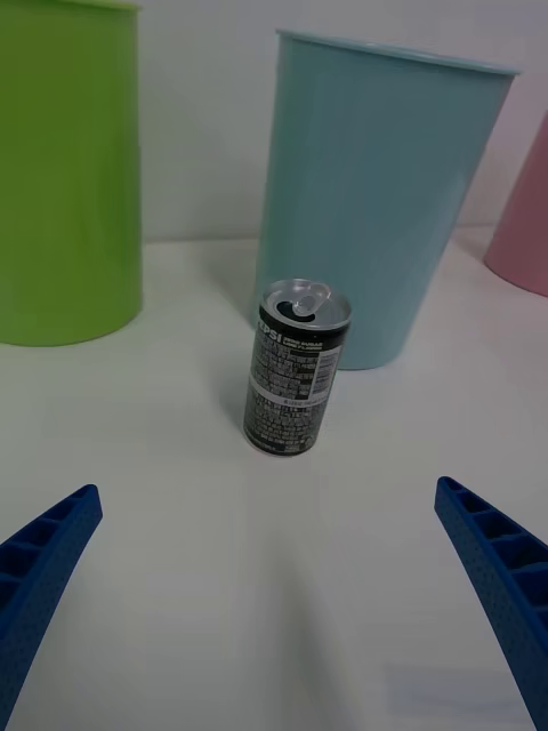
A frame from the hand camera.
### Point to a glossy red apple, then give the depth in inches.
No glossy red apple in view, so I can't say.

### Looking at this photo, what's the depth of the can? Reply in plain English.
From the viewpoint of this photo, the can is 9.7 inches away.

